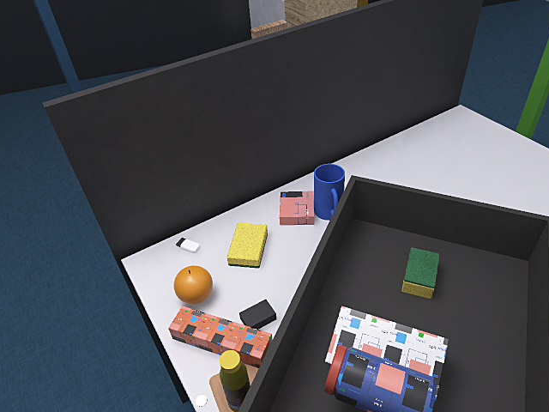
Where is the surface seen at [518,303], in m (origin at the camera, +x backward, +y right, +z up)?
(-0.837, 0.465, -0.186)

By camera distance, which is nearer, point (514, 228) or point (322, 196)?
point (514, 228)

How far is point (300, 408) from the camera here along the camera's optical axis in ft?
2.361

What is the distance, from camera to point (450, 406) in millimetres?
706

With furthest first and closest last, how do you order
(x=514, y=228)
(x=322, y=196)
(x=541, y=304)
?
(x=322, y=196)
(x=514, y=228)
(x=541, y=304)

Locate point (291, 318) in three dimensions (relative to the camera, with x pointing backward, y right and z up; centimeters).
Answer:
(-71.1, 2.7, -18.0)

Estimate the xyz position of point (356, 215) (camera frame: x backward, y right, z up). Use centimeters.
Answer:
(-102.5, 19.0, -2.3)

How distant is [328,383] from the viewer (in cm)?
63.5

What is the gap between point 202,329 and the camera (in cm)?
79.8

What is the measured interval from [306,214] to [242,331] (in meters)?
0.336

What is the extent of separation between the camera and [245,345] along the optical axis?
0.768 metres

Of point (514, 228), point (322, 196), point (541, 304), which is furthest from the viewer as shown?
point (322, 196)

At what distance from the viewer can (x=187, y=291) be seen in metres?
0.843

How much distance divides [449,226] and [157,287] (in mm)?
630

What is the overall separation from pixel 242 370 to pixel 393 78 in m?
0.856

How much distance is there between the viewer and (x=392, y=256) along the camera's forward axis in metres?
0.943

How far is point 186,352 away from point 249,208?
15.56 inches

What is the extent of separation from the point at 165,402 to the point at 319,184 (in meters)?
1.013

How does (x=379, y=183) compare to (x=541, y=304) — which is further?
(x=379, y=183)

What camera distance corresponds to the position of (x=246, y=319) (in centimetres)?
83.0

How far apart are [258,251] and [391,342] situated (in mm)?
344

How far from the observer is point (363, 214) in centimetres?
101.2
